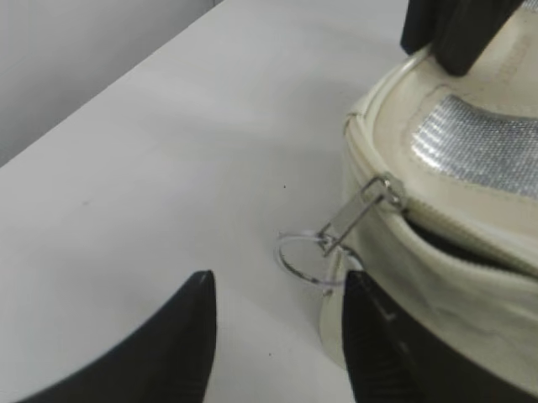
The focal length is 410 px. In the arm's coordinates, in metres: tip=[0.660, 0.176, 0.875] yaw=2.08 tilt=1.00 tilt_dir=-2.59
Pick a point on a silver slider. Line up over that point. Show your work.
Silver slider: at (358, 217)
Spot straight below the gripper: (289, 387)
Error right in the image ≈ 0.025 m
Error up in the image ≈ 0.027 m
Image right, in the arm's axes = (cos(yaw), sin(yaw)) = (cos(2.08), sin(2.08)) = (-0.487, 0.873)
Image up, in the arm's axes = (-sin(yaw), cos(yaw)) = (-0.873, -0.487)
Move = error right × image right + error up × image up = 0.025 × (-0.487, 0.873) + 0.027 × (-0.873, -0.487) = (-0.036, 0.009) m
Target = tip + move = (0.660, 0.176) + (-0.036, 0.009) = (0.624, 0.185) m
Distance to move = √((-0.036)² + 0.009²) = 0.037 m
Lined up already (within 0.02 m)? 0.037 ≥ 0.02, so no
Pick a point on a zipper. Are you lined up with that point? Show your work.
Zipper: at (387, 193)
Spot straight below the gripper: (289, 387)
Error right in the image ≈ 0.032 m
Error up in the image ≈ 0.024 m
Image right, in the arm's axes = (cos(yaw), sin(yaw)) = (cos(2.08), sin(2.08)) = (-0.487, 0.873)
Image up, in the arm's axes = (-sin(yaw), cos(yaw)) = (-0.873, -0.487)
Move = error right × image right + error up × image up = 0.032 × (-0.487, 0.873) + 0.024 × (-0.873, -0.487) = (-0.037, 0.016) m
Target = tip + move = (0.660, 0.176) + (-0.037, 0.016) = (0.623, 0.192) m
Distance to move = √((-0.037)² + 0.016²) = 0.040 m
Lined up (within 0.02 m)? 0.040 ≥ 0.02, so no
